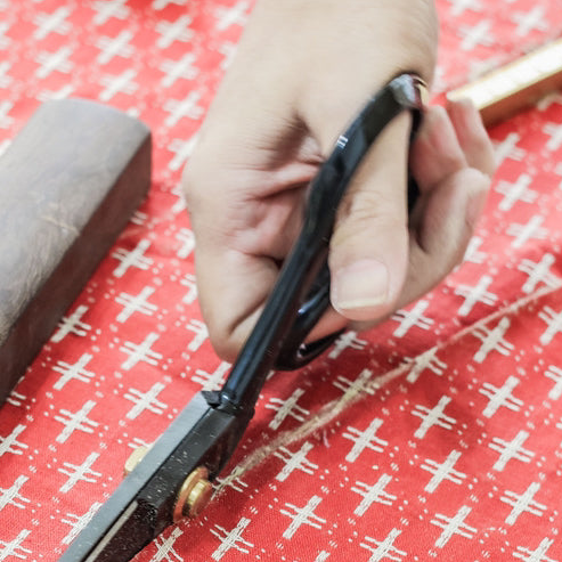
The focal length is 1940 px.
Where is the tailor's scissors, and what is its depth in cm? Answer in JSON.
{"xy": [184, 442], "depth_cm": 50.3}
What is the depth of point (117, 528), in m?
0.491
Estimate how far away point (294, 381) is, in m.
0.562
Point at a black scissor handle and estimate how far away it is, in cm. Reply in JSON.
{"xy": [314, 247], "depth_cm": 49.9}
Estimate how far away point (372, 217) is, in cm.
50.9
